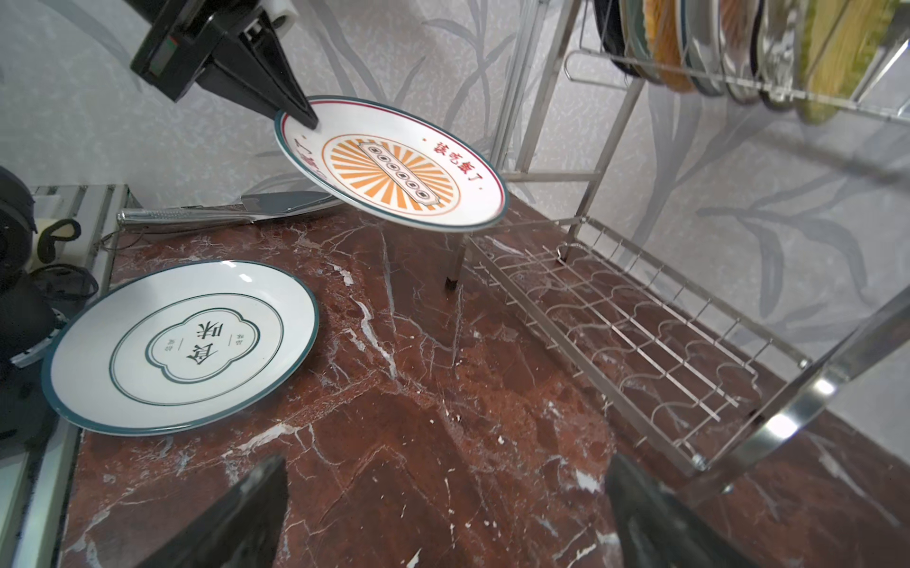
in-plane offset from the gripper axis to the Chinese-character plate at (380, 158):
left 2.1 in / up 2.1 in
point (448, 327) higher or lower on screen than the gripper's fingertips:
higher
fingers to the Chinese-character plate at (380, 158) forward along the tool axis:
9.9 in
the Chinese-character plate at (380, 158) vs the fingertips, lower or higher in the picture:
higher
